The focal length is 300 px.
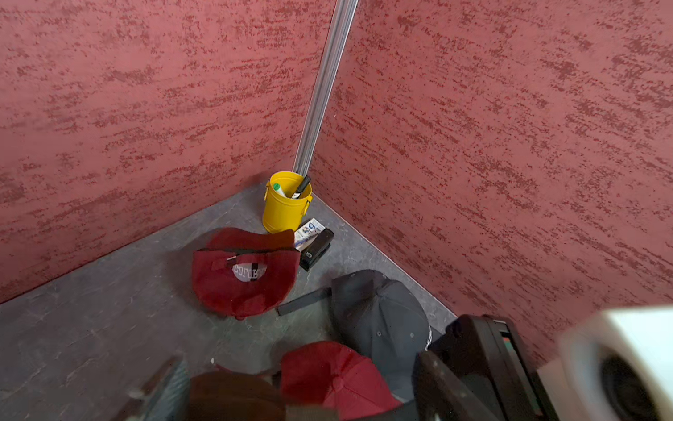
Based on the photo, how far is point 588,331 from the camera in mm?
92

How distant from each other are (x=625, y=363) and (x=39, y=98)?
0.52 metres

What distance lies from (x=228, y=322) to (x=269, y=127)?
1.359 ft

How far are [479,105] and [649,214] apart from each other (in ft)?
0.95

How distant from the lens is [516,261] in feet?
2.17

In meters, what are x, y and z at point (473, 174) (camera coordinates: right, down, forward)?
(0.272, -0.070, 0.645)

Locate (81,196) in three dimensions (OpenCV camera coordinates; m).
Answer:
(-0.406, -0.020, 0.431)

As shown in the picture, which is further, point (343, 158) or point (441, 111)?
point (343, 158)

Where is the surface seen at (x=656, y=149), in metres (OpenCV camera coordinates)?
(0.454, -0.084, 0.489)

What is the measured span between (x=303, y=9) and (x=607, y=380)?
2.154 feet

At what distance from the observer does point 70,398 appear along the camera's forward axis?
37.9 cm

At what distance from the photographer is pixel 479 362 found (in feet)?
0.49

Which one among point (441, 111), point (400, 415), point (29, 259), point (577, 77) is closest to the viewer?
point (400, 415)

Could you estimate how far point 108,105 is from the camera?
1.262 feet

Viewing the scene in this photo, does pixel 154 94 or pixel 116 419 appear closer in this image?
pixel 116 419

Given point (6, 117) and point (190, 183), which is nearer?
point (6, 117)

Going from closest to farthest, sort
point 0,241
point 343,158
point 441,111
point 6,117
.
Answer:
point 6,117, point 0,241, point 441,111, point 343,158

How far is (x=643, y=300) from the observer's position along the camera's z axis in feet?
1.86

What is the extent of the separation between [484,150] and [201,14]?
54.9cm

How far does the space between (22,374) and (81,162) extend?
0.29 meters

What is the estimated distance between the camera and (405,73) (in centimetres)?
64.9

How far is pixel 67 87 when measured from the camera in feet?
1.09

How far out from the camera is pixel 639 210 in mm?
526
